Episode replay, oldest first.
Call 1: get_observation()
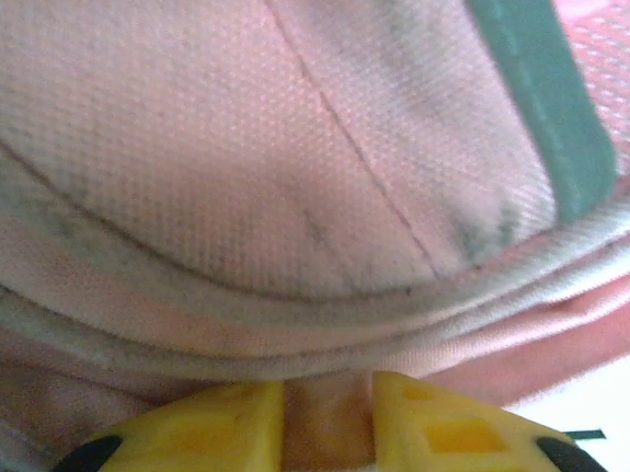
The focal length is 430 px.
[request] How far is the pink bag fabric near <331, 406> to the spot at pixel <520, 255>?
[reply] 4.7 cm.
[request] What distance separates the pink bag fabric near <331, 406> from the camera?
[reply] 8.7 cm.
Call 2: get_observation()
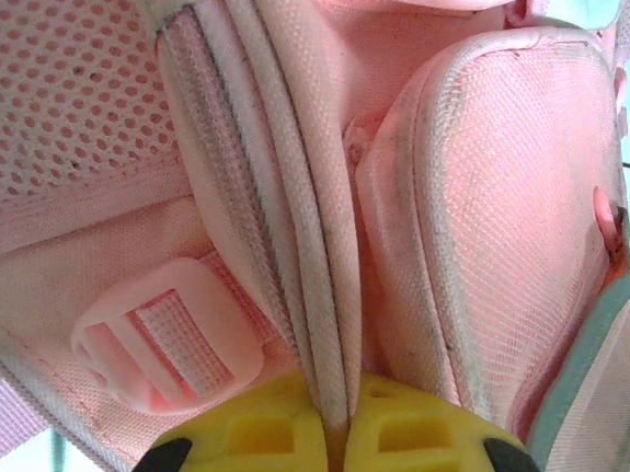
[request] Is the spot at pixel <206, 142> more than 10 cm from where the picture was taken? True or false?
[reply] False.
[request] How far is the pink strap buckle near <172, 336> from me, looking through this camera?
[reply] 9.4 cm.
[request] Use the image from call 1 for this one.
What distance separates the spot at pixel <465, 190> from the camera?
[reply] 7.4 cm.
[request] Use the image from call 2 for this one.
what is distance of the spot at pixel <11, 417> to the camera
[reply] 13.4 cm.
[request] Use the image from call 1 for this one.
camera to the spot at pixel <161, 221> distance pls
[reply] 6.5 cm.
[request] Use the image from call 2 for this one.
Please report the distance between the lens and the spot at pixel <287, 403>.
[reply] 7.5 cm.
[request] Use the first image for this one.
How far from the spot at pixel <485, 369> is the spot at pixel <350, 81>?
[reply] 7.2 cm.
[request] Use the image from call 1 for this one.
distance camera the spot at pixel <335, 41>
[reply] 6.3 cm.
